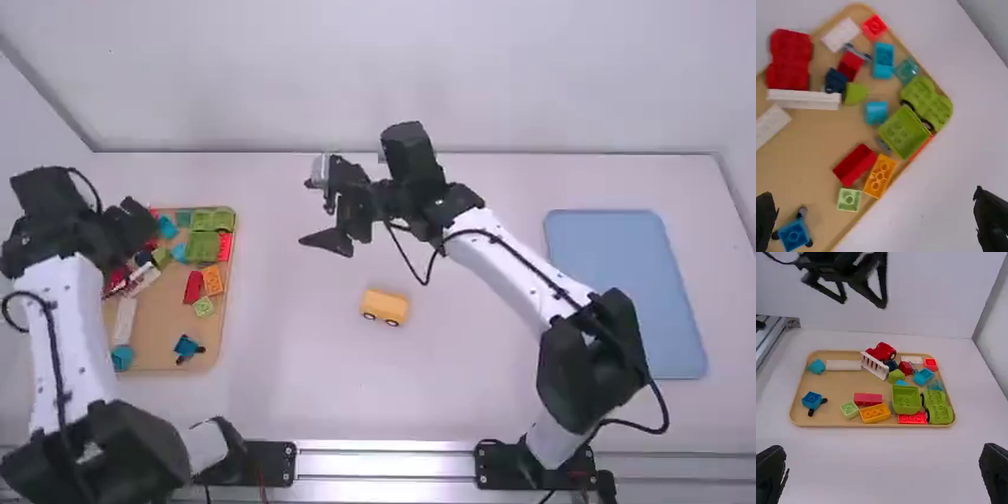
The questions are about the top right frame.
The distance between the camera and the orange brick at (880, 176) comes out to 32.2 cm.
Seen from the wrist camera, the orange brick at (880, 176) is offset from the fingertips by 0.8 cm right.
